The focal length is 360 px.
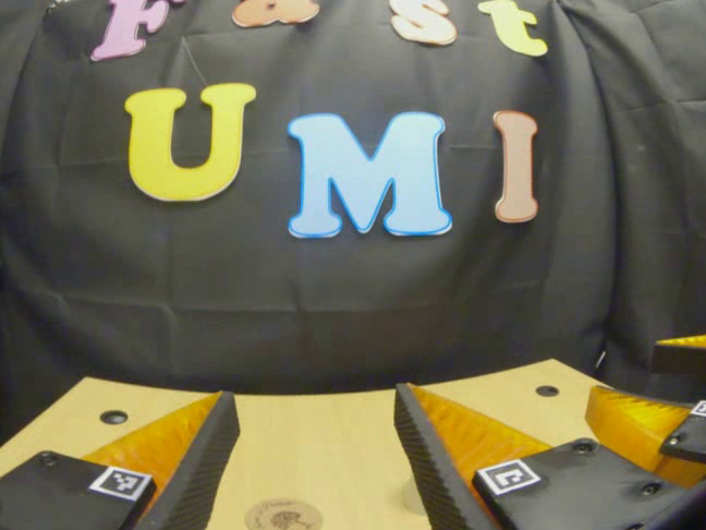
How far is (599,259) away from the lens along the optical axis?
0.974m

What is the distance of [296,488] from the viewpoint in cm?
42.0

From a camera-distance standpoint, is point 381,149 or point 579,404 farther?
point 381,149

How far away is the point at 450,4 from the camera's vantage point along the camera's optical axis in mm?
840

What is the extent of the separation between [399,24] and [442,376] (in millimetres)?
1218

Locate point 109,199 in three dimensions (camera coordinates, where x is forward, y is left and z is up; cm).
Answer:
(77.6, 66.9, 19.5)

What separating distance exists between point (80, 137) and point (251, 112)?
21.60 inches

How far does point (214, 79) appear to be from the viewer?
79.1 centimetres

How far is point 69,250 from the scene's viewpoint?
766 mm

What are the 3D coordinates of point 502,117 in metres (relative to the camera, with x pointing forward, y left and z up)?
(0.883, -0.460, 0.480)

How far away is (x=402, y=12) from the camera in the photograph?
2.721 feet

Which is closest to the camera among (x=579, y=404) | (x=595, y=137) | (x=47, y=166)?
(x=579, y=404)

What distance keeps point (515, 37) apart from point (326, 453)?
1458 mm

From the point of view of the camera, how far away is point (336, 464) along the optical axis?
49.7 centimetres

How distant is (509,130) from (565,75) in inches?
17.26

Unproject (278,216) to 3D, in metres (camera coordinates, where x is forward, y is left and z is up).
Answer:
(0.857, 0.188, 0.138)

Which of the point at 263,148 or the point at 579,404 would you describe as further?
the point at 263,148

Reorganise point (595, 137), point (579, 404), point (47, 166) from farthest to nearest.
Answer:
point (595, 137)
point (47, 166)
point (579, 404)

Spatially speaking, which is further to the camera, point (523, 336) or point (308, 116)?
point (523, 336)

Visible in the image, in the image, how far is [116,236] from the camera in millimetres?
792

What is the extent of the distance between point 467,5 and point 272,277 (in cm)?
122.4

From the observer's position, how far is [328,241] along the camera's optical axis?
34.60 inches

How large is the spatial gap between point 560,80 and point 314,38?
867 millimetres
